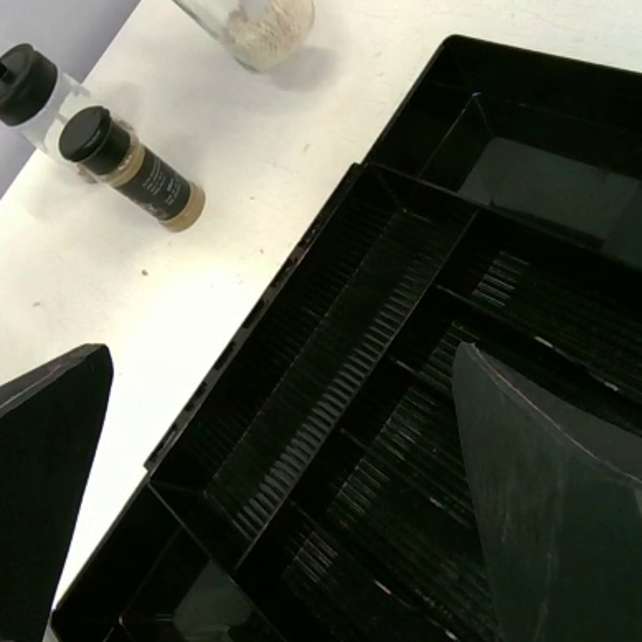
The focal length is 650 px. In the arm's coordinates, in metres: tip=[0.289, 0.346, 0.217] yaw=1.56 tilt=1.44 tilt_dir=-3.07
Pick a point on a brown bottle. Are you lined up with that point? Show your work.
Brown bottle: at (134, 167)
Spot straight below the gripper: (501, 514)
Offset right in the picture ≈ -0.193 m
Offset up in the picture ≈ 0.227 m
Picture right, in the arm's axes = (cos(yaw), sin(yaw)) = (cos(1.56), sin(1.56)) = (0.011, 1.000)
Picture up, in the arm's axes = (-sin(yaw), cos(yaw)) = (-1.000, 0.011)
Move = offset right × picture right + offset up × picture up = -0.193 × (0.011, 1.000) + 0.227 × (-1.000, 0.011) = (-0.229, -0.191) m
New position = tip + move = (0.289, 0.346) + (-0.229, -0.191) = (0.060, 0.155) m
Length of the move = √((-0.229)² + (-0.191)²) = 0.298 m
Lined up (within 0.02 m)? 0.298 ≥ 0.02, so no
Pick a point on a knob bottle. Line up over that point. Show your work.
Knob bottle: at (23, 84)
Spot straight below the gripper: (501, 514)
Offset right in the picture ≈ -0.280 m
Offset up in the picture ≈ 0.312 m
Picture right, in the arm's axes = (cos(yaw), sin(yaw)) = (cos(1.56), sin(1.56)) = (0.011, 1.000)
Picture up, in the arm's axes = (-sin(yaw), cos(yaw)) = (-1.000, 0.011)
Move = offset right × picture right + offset up × picture up = -0.280 × (0.011, 1.000) + 0.312 × (-1.000, 0.011) = (-0.315, -0.277) m
New position = tip + move = (0.289, 0.346) + (-0.315, -0.277) = (-0.026, 0.069) m
Length of the move = √((-0.315)² + (-0.277)²) = 0.419 m
Lined up to begin with (within 0.02 m)? 0.419 ≥ 0.02, so no
